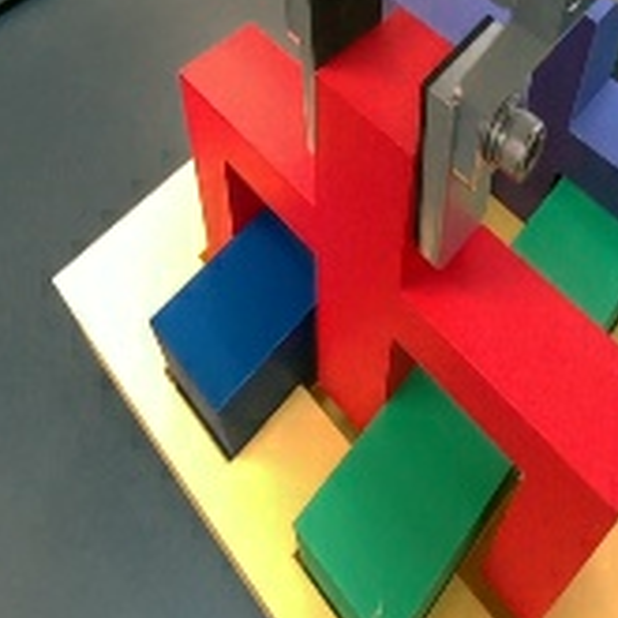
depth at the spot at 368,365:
17.6 cm
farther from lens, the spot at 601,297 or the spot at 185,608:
The spot at 185,608
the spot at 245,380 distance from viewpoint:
18.7 cm
